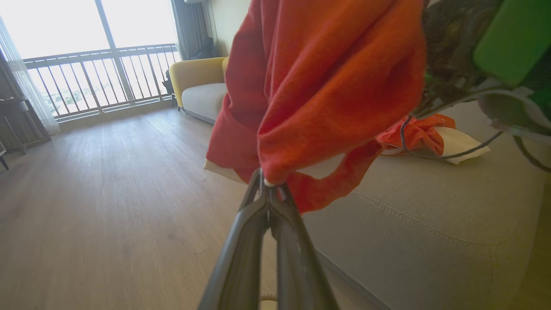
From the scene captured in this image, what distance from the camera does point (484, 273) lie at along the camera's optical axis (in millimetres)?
300

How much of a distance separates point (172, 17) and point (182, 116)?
1546 millimetres

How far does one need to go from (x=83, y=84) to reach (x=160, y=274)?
10.161 feet

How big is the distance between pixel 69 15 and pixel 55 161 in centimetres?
188.3

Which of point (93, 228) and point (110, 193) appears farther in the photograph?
point (110, 193)

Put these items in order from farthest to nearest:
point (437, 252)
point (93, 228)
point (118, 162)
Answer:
point (118, 162) → point (93, 228) → point (437, 252)

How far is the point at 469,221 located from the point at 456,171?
0.439 feet

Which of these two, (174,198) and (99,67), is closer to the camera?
(174,198)

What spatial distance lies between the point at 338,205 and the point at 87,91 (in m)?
3.502

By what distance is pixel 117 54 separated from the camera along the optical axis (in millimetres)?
2774

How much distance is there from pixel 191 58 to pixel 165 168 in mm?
2433

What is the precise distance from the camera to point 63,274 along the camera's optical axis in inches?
28.59

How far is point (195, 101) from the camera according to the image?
7.279 feet

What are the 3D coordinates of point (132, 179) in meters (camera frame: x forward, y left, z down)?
(1.325, 0.897, 0.188)

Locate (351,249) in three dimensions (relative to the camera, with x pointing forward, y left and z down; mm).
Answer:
(475, -175, 227)

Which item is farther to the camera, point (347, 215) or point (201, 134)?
point (201, 134)

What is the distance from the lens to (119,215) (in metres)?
1.009

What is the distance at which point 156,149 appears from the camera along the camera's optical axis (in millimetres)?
1730

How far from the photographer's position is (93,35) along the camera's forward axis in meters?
2.554

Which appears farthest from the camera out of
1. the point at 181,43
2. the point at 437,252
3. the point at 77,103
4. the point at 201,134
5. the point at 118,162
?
the point at 181,43

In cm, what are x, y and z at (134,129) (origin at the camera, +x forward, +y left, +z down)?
(236.8, 157.8, -22.4)

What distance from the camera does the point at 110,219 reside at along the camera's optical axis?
0.987 m

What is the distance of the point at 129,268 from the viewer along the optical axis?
0.728 metres
